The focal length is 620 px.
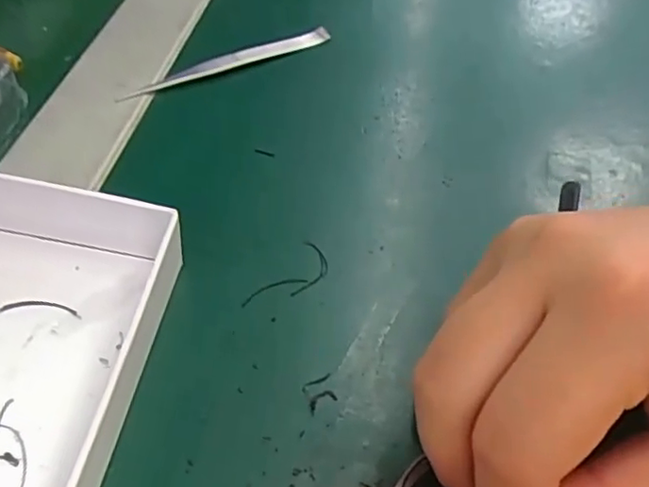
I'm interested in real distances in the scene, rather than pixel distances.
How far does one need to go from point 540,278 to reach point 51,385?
0.14 m

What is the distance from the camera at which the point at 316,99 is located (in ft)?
0.92

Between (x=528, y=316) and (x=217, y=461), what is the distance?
3.69 inches

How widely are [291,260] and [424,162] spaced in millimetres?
79

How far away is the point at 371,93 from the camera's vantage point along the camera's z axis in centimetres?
28.7

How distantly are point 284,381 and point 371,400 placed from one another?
0.03m

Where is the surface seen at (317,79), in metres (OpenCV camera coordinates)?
(-0.003, -0.076, 0.288)

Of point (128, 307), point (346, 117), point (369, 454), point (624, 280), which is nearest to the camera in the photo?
point (624, 280)

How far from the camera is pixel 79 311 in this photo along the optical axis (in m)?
0.20

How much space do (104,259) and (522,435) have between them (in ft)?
0.47

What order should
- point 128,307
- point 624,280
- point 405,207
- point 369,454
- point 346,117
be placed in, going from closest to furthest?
point 624,280 < point 369,454 < point 128,307 < point 405,207 < point 346,117

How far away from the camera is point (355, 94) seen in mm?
283

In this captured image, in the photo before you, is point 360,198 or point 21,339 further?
point 360,198

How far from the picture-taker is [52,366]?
18.3 centimetres

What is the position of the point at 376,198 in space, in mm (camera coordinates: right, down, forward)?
(21, -18, 246)

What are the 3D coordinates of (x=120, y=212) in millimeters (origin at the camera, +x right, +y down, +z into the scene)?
(-65, -10, 197)

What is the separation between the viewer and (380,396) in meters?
0.19

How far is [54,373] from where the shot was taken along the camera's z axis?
0.18 meters

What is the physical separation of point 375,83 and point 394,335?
0.471 feet

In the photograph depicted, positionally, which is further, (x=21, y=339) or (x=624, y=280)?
(x=21, y=339)

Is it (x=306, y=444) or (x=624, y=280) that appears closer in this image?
(x=624, y=280)

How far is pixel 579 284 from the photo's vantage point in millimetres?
129

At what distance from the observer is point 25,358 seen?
0.600ft
